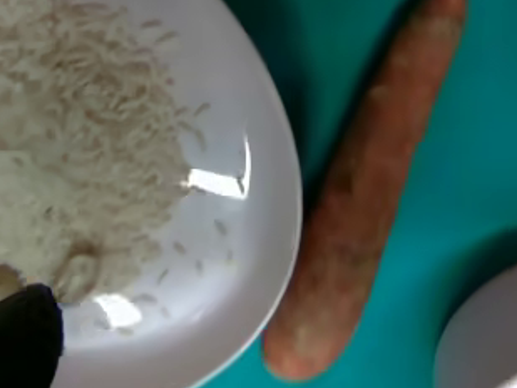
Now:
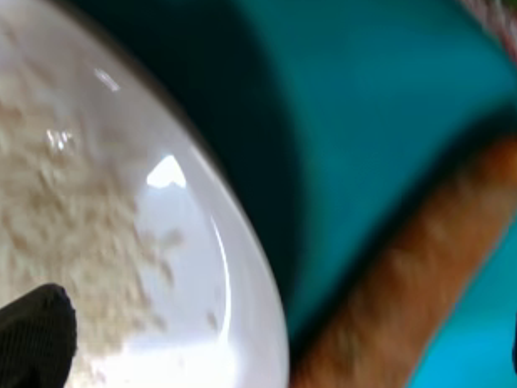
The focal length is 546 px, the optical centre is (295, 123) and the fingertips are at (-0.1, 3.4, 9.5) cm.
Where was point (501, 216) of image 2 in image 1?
[446, 42]
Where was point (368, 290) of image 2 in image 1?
[357, 122]
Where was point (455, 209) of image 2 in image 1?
[412, 43]
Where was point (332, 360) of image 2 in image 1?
[335, 185]
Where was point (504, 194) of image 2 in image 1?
[446, 23]
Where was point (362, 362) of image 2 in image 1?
[358, 175]
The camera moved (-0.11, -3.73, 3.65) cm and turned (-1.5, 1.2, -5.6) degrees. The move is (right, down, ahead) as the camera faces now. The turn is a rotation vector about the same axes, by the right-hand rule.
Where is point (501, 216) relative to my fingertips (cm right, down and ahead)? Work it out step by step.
In image 1: (446, 42)
Lens distortion: small
Without the rotation = (446, 42) rotated by (1.5, -1.2, 5.6) degrees = (442, 42)
Shift in y = 42 - 216 = -174 px
Pixels from centre = 42 - 123 = -81 px
Depth = (focal length · move down - pixels from centre · move ahead) / shift = (546 · (-3.73) - (-81) · 3.65) / (-174) = (-2036.58 - (-295.65)) / (-174) = -1740.93 / (-174) = 10.0 cm
Right of the camera = (x - centre x) · depth / focal length = (501 - 295) · 10.0 / 546 = 3.8 cm
Down from the camera = (y - centre y) · depth / focal length = (216 - 123) · 10.0 / 546 = 1.7 cm
Offset = (right, down, depth) - fingertips = (3.8, 1.7, 10.0) - (-0.1, 3.4, 9.5) = (3.9, -1.7, 0.5) cm
Between the fingers? maybe
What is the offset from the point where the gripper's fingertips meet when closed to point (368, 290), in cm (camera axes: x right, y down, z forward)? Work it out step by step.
In image 1: (357, 122)
Lens distortion: small
Without the rotation = (357, 122) rotated by (1.5, -1.2, 5.6) degrees = (346, 113)
Shift in y = 113 - 290 = -177 px
Pixels from centre = 113 - 123 = -10 px
Depth = (focal length · move down - pixels from centre · move ahead) / shift = (546 · (-3.73) - (-10) · 3.65) / (-177) = (-2036.58 - (-36.5)) / (-177) = -2000.08 / (-177) = 11.3 cm
Right of the camera = (x - centre x) · depth / focal length = (368 - 295) · 11.3 / 546 = 1.5 cm
Down from the camera = (y - centre y) · depth / focal length = (290 - 123) · 11.3 / 546 = 3.5 cm
Offset = (right, down, depth) - fingertips = (1.5, 3.5, 11.3) - (-0.1, 3.4, 9.5) = (1.6, 0.1, 1.8) cm
Between the fingers? no
